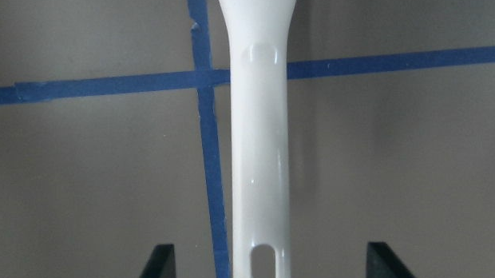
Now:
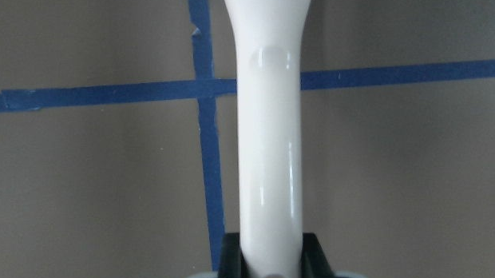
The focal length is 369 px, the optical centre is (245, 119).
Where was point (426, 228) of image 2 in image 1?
[412, 206]
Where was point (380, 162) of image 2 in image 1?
[367, 145]
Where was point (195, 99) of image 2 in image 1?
[194, 88]
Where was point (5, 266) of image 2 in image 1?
[20, 247]
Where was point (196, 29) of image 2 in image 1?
[195, 24]
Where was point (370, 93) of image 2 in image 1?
[357, 81]
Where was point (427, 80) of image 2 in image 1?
[410, 68]
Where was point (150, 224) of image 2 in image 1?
[155, 206]
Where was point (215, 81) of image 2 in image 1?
[213, 71]
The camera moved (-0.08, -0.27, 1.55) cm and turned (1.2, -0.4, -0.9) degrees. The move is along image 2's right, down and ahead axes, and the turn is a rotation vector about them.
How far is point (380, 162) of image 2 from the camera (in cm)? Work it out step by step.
Same point in image 1: (367, 145)
Lens distortion: small
Corrected for the turn = (367, 145) rotated by (-1.2, 0.4, 0.9) degrees = (370, 155)
Shift in x = 370 - 380 = -10 px
Pixels from centre = 370 - 245 = 125 px
Depth = (focal length × move right - pixels from centre × move ahead) / shift = (369 × (-0.08) - 125 × 1.55) / (-10) = (-29.52 - 193.75) / (-10) = -223.27 / (-10) = 22.3 cm
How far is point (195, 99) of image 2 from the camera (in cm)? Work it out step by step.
Same point in image 1: (194, 88)
Lens distortion: small
Corrected for the turn = (194, 88) rotated by (-1.2, 0.4, 0.9) degrees = (197, 95)
Shift in y = 95 - 99 = -4 px, too small to triangulate
Estimated depth ≈ 19.4 cm
